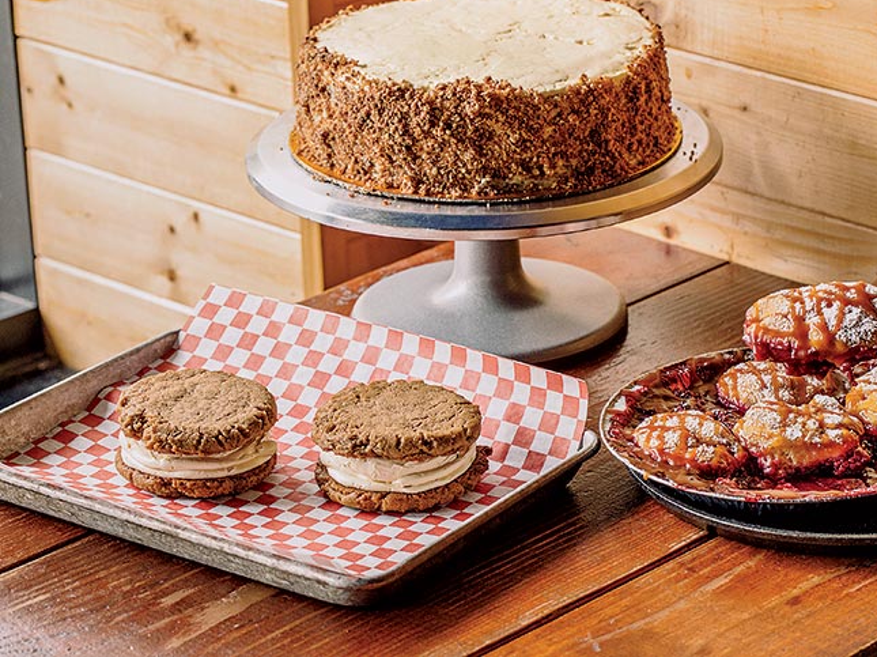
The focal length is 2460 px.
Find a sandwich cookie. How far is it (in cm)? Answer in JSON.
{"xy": [397, 446], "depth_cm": 134.1}
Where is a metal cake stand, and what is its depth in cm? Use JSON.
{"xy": [491, 249], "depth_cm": 161.0}
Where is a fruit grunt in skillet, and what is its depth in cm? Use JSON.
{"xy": [798, 406], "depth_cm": 141.4}
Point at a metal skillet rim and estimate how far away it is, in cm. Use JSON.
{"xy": [762, 502], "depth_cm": 132.9}
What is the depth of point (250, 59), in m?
1.92
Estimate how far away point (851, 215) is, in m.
1.68
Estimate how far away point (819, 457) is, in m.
1.36
